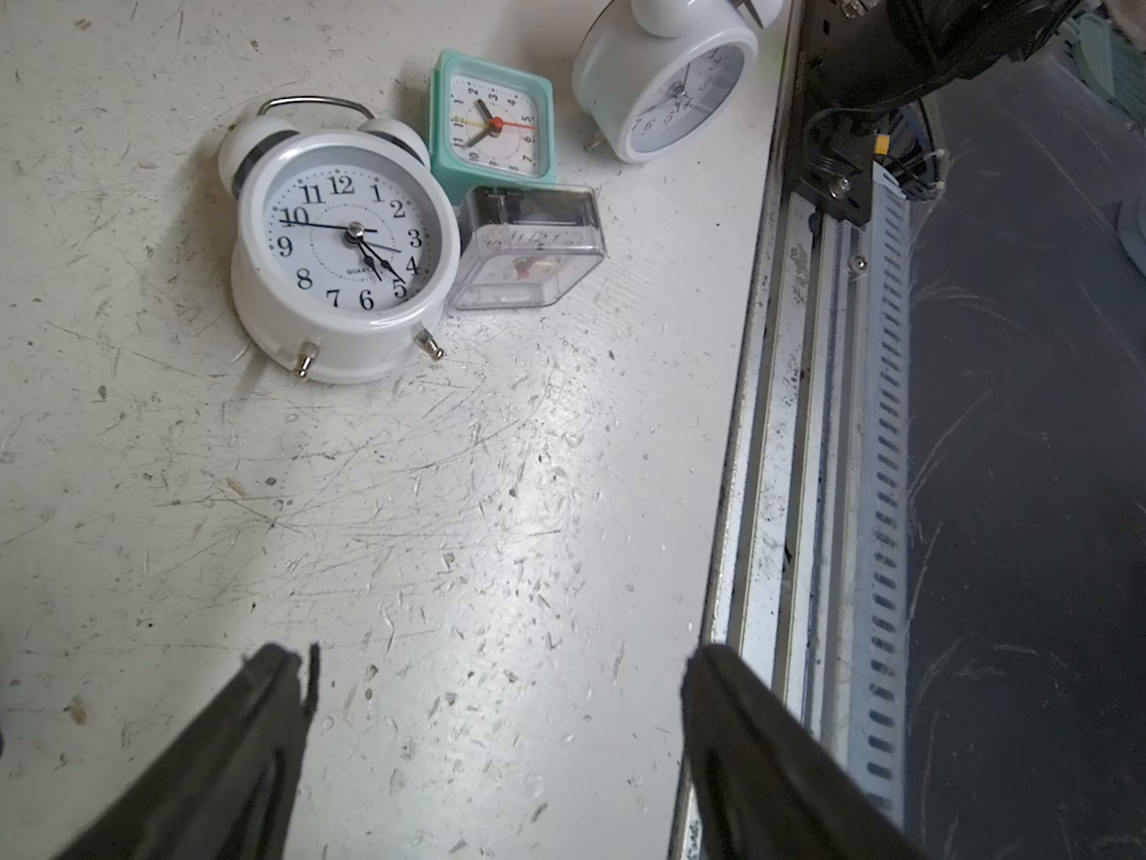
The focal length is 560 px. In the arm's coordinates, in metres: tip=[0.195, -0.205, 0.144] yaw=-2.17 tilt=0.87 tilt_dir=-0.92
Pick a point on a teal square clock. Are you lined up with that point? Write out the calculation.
Teal square clock: pixel (491, 108)
Where the gripper would land if lowered vertically: (373, 614)
Error right in the image ~ 0.037 m
Error up in the image ~ 0.210 m
Image right, in the arm's axes = (cos(yaw), sin(yaw)) = (cos(-2.17), sin(-2.17)) = (-0.564, -0.826)
Image up, in the arm's axes = (-sin(yaw), cos(yaw)) = (0.826, -0.564)
Move = error right * image right + error up * image up = 0.037 * (-0.564, -0.826) + 0.210 * (0.826, -0.564) = (0.153, -0.149) m
Goal = tip + move = (0.195, -0.205) + (0.153, -0.149) = (0.348, -0.354) m
Distance to move = sqrt(0.153**2 + (-0.149)**2) = 0.214 m
Lined up (within 0.02 m)? 0.214 >= 0.02, so no
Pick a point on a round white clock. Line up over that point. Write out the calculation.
Round white clock: pixel (345, 258)
Where the gripper would land if lowered vertically: (373, 614)
Error right in the image ~ -0.025 m
Error up in the image ~ 0.117 m
Image right, in the arm's axes = (cos(yaw), sin(yaw)) = (cos(-2.17), sin(-2.17)) = (-0.564, -0.826)
Image up, in the arm's axes = (-sin(yaw), cos(yaw)) = (0.826, -0.564)
Move = error right * image right + error up * image up = -0.025 * (-0.564, -0.826) + 0.117 * (0.826, -0.564) = (0.111, -0.045) m
Goal = tip + move = (0.195, -0.205) + (0.111, -0.045) = (0.306, -0.250) m
Distance to move = sqrt(0.111**2 + (-0.045)**2) = 0.120 m
Lined up before moving (within 0.02 m)? 0.120 >= 0.02, so no
